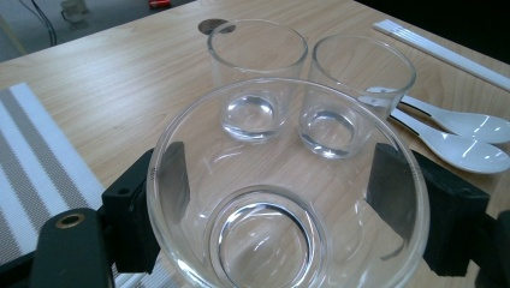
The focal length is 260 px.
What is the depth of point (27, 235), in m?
0.175
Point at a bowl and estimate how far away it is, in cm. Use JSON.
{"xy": [277, 215], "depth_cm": 13.3}
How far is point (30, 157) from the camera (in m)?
0.214
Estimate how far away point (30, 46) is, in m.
1.410
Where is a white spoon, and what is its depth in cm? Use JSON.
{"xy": [476, 157], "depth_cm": 22.3}
